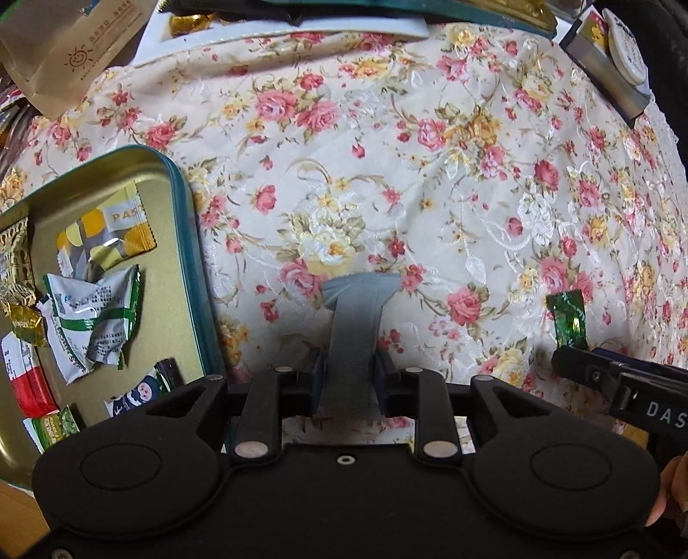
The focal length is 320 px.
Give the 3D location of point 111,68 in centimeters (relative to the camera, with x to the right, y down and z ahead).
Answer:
(-18.9, -16.9, 16.0)

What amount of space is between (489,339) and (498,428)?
0.432ft

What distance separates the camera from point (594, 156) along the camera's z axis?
210mm

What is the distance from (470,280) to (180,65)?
0.775 feet

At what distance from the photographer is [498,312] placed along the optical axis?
186mm

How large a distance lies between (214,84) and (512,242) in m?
0.231

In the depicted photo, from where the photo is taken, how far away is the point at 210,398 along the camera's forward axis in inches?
3.07

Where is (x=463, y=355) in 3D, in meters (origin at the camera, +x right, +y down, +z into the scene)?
(0.070, 0.046, 0.182)

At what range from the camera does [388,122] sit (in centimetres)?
19.1

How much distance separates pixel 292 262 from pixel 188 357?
83 mm

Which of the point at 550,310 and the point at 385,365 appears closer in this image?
the point at 385,365

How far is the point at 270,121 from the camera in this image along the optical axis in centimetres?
18.3

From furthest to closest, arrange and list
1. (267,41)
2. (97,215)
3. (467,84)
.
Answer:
(467,84) → (267,41) → (97,215)

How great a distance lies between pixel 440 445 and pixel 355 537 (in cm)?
3.0

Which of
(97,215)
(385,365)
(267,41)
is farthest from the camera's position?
(267,41)

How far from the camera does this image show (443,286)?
0.184 m

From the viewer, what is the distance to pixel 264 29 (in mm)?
170

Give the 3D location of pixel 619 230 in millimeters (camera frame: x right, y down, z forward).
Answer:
(235, -43, 201)

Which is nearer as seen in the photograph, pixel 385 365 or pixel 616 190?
pixel 385 365

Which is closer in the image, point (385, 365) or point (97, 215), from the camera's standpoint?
point (385, 365)

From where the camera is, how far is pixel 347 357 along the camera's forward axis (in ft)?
0.516

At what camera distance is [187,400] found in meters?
0.080

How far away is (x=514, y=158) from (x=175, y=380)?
265 mm
